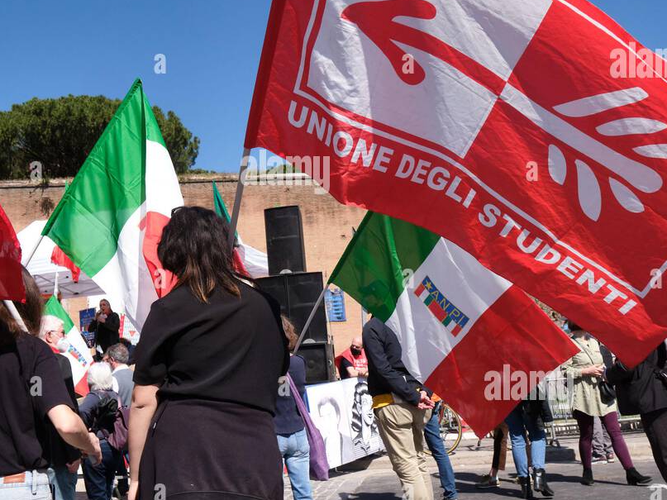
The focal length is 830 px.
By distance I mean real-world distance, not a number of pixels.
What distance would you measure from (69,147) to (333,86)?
39.7m

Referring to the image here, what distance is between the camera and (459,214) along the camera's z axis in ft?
11.9

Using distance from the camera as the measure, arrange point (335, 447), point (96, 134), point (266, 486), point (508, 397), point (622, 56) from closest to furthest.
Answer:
1. point (266, 486)
2. point (622, 56)
3. point (508, 397)
4. point (335, 447)
5. point (96, 134)

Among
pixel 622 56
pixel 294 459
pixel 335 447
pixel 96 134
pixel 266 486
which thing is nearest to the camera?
pixel 266 486

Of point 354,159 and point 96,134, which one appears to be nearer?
point 354,159

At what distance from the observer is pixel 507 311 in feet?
16.8

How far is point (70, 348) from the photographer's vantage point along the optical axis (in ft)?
37.5

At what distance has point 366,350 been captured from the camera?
6.41m

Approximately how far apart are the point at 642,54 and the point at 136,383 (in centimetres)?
236

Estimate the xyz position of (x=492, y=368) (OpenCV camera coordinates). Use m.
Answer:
(0.96, 0.71, 5.15)

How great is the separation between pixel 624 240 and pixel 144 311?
4287mm

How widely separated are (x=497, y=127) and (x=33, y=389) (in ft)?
7.01

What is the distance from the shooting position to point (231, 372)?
2.52 metres

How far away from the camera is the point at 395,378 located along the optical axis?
6281 millimetres

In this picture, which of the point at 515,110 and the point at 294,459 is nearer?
the point at 515,110

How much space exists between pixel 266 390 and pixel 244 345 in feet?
0.53

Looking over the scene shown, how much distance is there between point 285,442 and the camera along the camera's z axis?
19.8 feet

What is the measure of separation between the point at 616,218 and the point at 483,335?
75.8 inches

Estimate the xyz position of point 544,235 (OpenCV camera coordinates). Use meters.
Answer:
(0.87, -0.06, 3.51)

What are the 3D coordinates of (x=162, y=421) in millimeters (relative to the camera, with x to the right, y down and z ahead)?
(-515, 514, 2503)

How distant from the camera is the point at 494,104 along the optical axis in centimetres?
359

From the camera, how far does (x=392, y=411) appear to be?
6.30 meters

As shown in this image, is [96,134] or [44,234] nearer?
[44,234]
